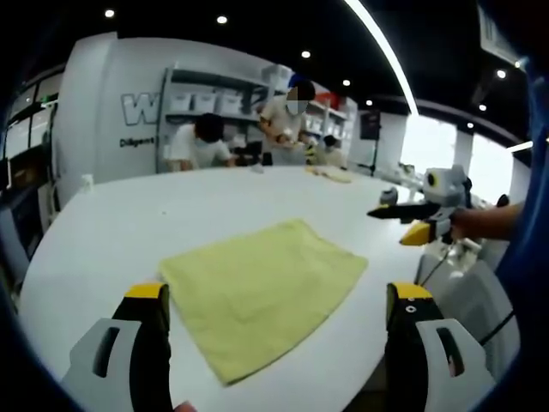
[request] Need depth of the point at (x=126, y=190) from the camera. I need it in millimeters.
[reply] Depth: 612 mm.
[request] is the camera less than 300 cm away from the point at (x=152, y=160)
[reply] Yes
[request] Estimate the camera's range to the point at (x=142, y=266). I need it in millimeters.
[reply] About 260 mm.
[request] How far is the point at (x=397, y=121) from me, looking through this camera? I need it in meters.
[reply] Around 3.961 m.
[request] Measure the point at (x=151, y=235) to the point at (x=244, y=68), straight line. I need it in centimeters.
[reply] Close to 318.3 cm.
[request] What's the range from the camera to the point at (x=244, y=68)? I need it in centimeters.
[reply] The depth is 238.8 cm.
